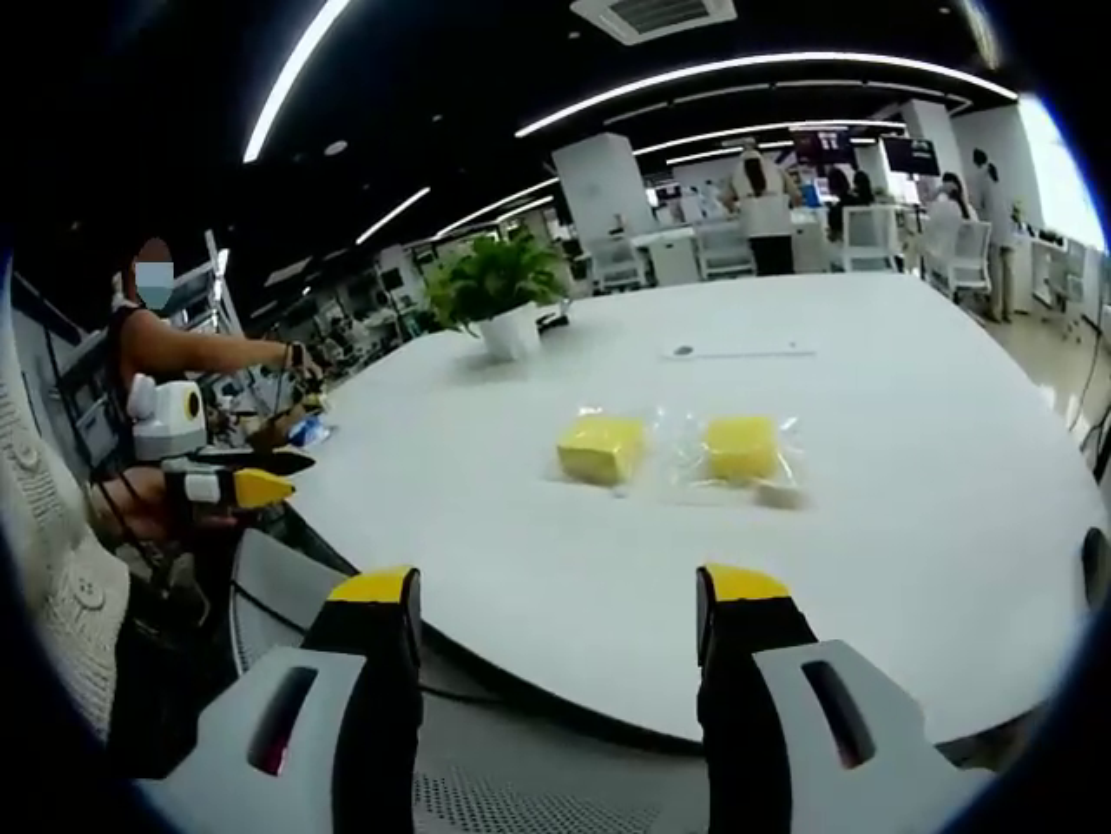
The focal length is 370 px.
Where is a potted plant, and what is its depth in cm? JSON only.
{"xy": [492, 287], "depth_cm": 78.9}
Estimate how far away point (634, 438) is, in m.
0.415
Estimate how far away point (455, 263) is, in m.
0.829
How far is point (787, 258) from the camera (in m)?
2.273
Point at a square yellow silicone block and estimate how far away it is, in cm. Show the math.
Pixel: (599, 450)
Edges: (558, 444), (642, 455)
Size in pixels = √((642 - 558)² + (455 - 444)²) = 85 px
Physical size ≈ 10.0 cm
Depth = focal length · physical size / size in pixels = 370 · 10.0 / 85 = 43.5 cm
